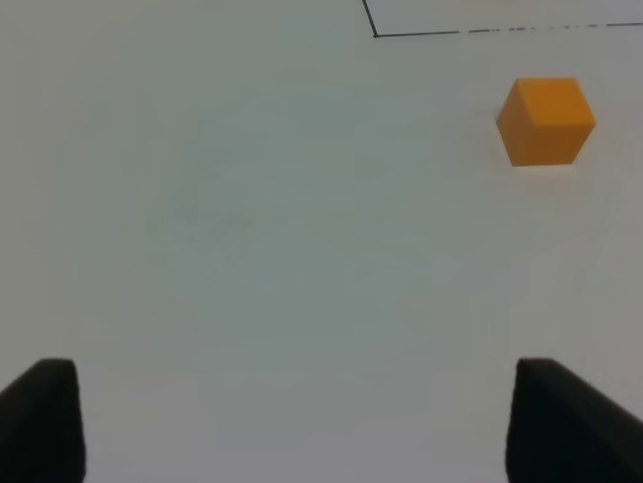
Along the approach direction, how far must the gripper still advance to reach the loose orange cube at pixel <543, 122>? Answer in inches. Something like 13.2 in.
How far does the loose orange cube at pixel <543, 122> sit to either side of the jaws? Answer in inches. Maybe 6.3 in to the right.
